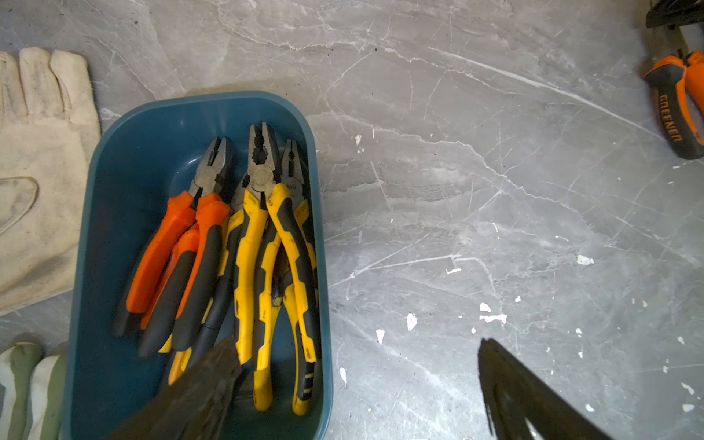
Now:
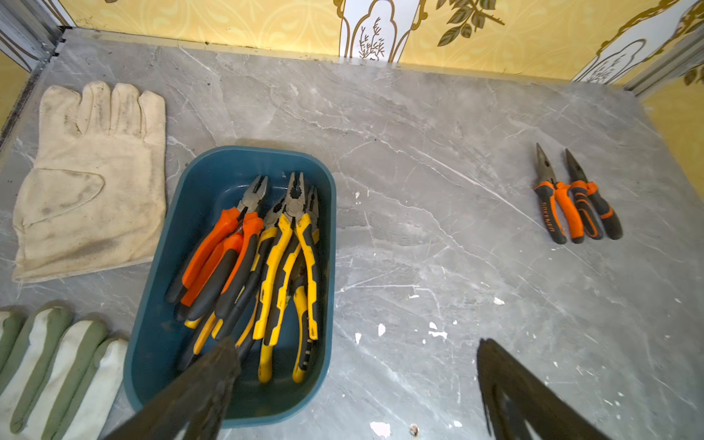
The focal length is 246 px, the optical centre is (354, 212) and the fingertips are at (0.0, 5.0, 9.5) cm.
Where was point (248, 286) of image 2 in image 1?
[218, 297]
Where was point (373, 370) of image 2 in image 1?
[406, 375]
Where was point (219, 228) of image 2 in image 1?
[167, 225]
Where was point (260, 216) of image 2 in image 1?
[222, 197]
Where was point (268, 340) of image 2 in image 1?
[256, 364]
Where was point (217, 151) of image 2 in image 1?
[135, 115]
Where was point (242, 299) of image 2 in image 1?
[214, 316]
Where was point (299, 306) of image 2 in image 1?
[291, 313]
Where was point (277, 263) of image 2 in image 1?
[251, 260]
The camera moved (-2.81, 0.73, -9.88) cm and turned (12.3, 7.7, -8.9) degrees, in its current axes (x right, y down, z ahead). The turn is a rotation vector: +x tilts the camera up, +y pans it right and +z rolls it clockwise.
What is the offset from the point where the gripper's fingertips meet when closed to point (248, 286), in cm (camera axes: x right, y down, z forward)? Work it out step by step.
Match in image 1: (218, 297)
Lens distortion: small
Corrected for the turn = (218, 297) rotated by (-12.3, -7.7, 8.9) degrees = (135, 343)
Parallax in x = 135 - 248 = -113 px
Pixels from centre = 135 - 354 = -219 px
Depth = (focal length * move right - pixels from centre * move ahead) / parallax = (246 * (-2.81) - (-219) * (-9.88)) / (-113) = (-691.26 - 2163.72) / (-113) = -2854.98 / (-113) = 25.3 cm
Right of the camera: about -10.9 cm
Down from the camera: about 7.1 cm
Offset = (right, down, depth) - fingertips = (-10.9, 7.1, 25.3) - (0.0, 5.0, 9.5) = (-10.9, 2.1, 15.8) cm
Between the fingers? no
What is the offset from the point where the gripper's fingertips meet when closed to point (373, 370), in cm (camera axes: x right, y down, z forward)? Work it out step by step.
Match in image 1: (406, 375)
Lens distortion: small
Corrected for the turn = (406, 375) rotated by (-12.3, -7.7, 8.9) degrees = (344, 467)
Parallax in y = 467 - 370 = 97 px
Pixels from centre = 467 - 212 = 255 px
Depth = (focal length * move down - pixels from centre * move ahead) / parallax = (246 * 0.73 - 255 * (-9.88)) / 97 = (179.58 - (-2519.4)) / 97 = 2698.98 / 97 = 27.8 cm
Right of the camera: about 2.2 cm
Down from the camera: about 16.7 cm
Offset = (right, down, depth) - fingertips = (2.2, 16.7, 27.8) - (0.0, 5.0, 9.5) = (2.2, 11.7, 18.3) cm
Between the fingers? no
